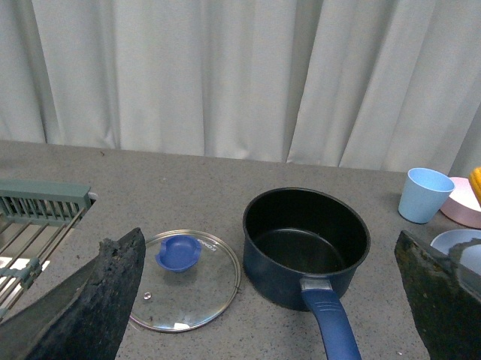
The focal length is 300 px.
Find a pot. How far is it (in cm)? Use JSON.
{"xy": [306, 244], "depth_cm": 48.4}
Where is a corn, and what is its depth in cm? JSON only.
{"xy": [475, 176], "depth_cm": 38.1}
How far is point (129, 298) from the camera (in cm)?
8.7
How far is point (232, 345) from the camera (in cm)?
34.6
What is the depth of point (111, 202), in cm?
55.9
